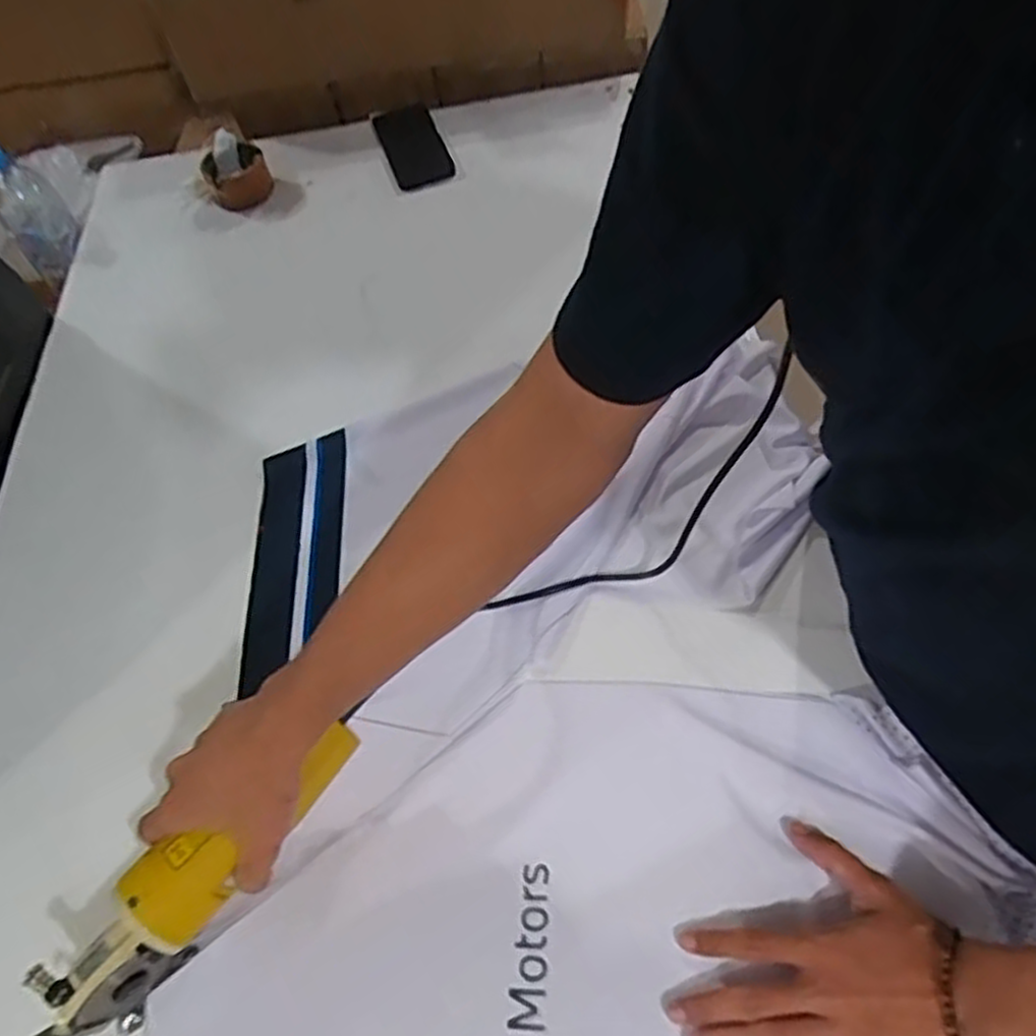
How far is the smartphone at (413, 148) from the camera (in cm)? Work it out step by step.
Opposite edges: (397, 108), (431, 185)
Actual span across the line of sight ≈ 11.2 cm
Span in the image = √((431 - 397)² + (185 - 108)²) = 84 px
Focal length ≈ 790 px
Distance = focal length · actual span / span in the image = 790 · 11.2 / 84 = 105.3 cm
